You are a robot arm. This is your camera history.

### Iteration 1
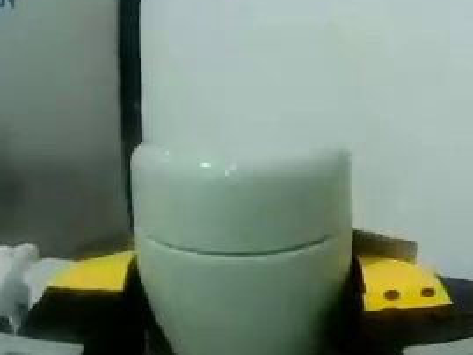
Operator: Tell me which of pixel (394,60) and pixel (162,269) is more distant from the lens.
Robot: pixel (394,60)

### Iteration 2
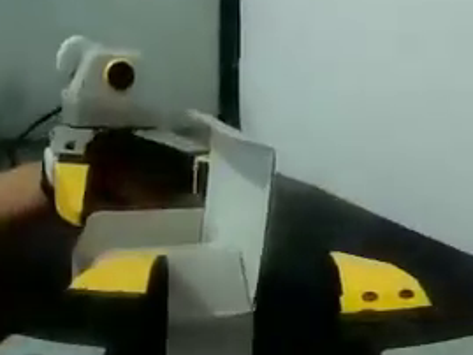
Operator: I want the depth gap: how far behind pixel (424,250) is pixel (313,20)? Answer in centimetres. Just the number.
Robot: 20
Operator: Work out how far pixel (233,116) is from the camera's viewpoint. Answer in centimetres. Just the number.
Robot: 104
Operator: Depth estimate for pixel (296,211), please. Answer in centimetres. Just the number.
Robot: 66
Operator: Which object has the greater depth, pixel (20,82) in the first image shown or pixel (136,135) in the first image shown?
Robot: pixel (136,135) in the first image shown
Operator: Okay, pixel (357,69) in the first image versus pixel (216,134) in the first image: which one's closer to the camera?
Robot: pixel (357,69) in the first image
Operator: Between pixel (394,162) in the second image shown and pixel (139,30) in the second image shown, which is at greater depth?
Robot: pixel (139,30) in the second image shown
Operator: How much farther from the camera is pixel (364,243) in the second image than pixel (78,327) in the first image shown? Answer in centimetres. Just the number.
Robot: 46
